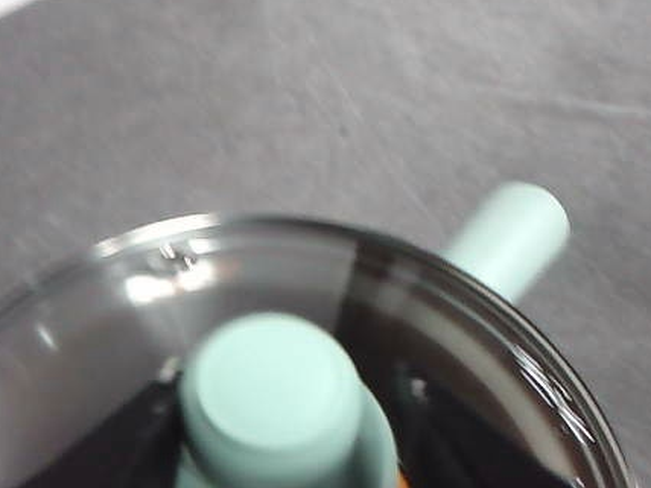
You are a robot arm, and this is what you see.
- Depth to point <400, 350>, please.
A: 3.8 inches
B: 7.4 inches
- B
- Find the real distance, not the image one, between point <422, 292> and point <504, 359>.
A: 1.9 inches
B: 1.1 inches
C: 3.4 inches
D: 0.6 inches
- B
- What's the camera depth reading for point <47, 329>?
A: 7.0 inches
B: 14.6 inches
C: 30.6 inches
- A
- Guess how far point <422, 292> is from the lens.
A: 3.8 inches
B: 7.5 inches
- B
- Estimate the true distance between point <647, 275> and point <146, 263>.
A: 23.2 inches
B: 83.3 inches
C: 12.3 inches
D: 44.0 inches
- C
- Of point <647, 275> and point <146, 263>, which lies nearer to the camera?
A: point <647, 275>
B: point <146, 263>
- B
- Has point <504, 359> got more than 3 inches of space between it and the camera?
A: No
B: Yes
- B
